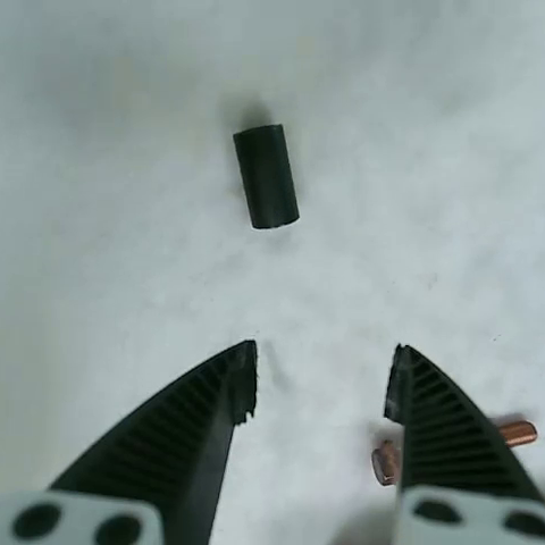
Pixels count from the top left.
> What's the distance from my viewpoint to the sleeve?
0.174 m
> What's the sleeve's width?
0.016 m
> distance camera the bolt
0.224 m
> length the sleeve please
0.033 m
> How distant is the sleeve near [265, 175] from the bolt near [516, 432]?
0.156 m
